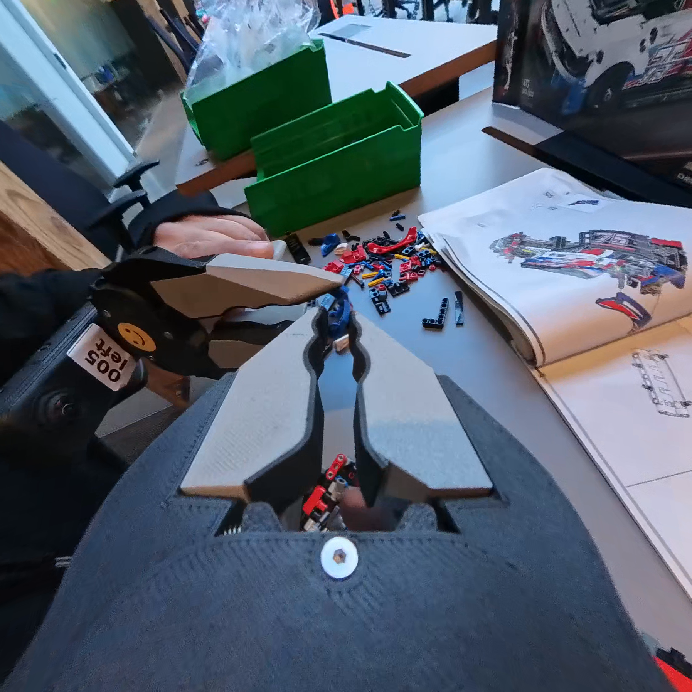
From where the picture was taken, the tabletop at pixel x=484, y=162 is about 50.6 cm away.
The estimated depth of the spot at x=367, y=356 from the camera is 10.4 cm.
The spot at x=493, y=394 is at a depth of 28.7 cm.
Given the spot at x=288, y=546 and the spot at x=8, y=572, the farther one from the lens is the spot at x=8, y=572.
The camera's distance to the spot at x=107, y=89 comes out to 436.7 cm.
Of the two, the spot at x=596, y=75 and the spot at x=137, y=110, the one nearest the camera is the spot at x=596, y=75.
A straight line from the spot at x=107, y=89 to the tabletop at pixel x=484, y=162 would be 631.9 cm long.
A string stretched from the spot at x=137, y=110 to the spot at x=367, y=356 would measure 686.7 cm.
